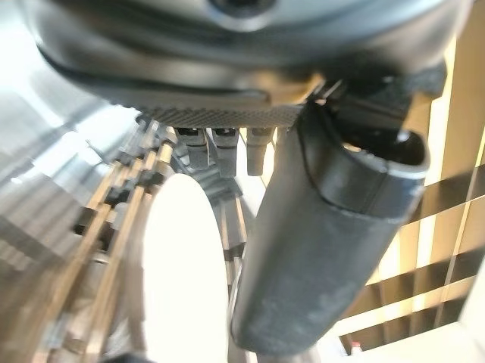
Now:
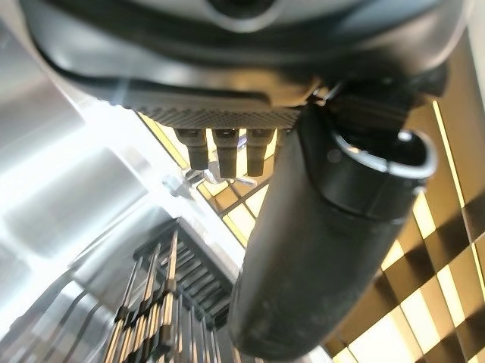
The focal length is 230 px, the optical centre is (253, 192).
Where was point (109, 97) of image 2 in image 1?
on the gripper
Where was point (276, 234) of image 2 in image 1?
on the gripper
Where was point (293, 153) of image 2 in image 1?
on the gripper
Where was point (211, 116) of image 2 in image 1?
on the gripper
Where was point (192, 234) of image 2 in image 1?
hidden
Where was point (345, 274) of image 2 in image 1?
on the gripper
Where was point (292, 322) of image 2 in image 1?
on the gripper
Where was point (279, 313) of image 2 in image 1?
on the gripper
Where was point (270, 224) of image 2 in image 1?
on the gripper
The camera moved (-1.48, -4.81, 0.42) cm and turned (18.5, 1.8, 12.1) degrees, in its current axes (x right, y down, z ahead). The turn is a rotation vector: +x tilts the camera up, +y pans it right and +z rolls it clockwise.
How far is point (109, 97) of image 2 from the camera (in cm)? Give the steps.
In image 1: it moves with the camera, so can't triangulate
Depth by eye ≈ 6.3 cm
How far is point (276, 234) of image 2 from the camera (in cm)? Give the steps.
In image 1: it moves with the camera, so can't triangulate
Depth by eye ≈ 6.5 cm
